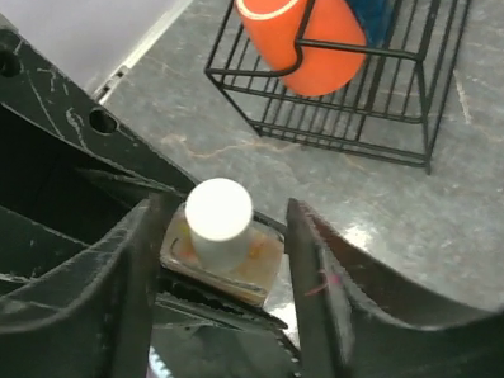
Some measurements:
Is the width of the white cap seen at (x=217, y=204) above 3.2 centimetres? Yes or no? no
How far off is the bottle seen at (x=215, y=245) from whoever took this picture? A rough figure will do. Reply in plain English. Along the camera's viewing axis, the bottle seen at (x=215, y=245) is 12 centimetres out.
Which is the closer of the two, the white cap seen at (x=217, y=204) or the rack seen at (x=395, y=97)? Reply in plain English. Depth-wise, of the white cap seen at (x=217, y=204) and the rack seen at (x=395, y=97), the nearer is the white cap.
